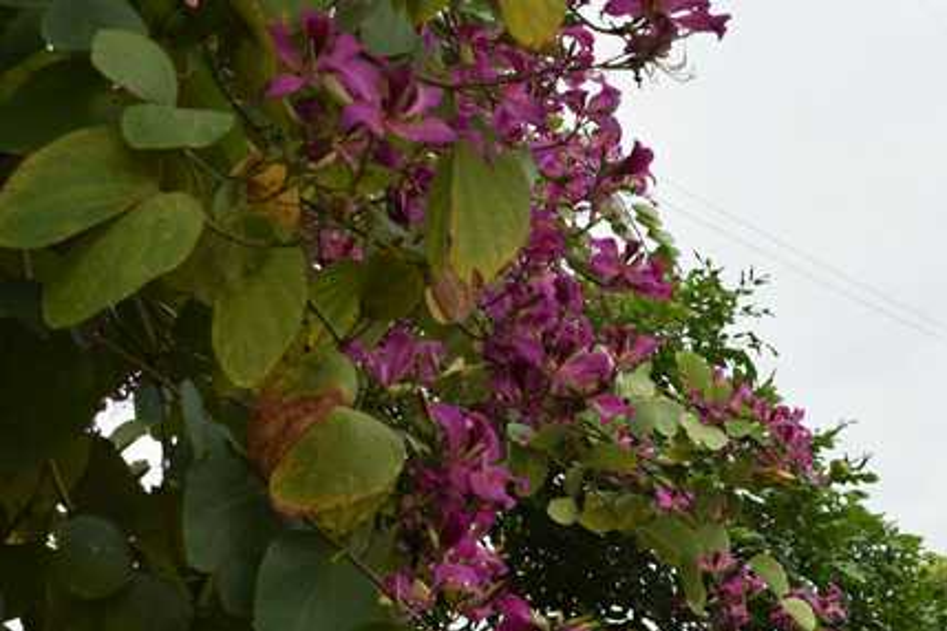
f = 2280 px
camera to the green leaf at <226, 526> distance pls

approx. 1.34 metres

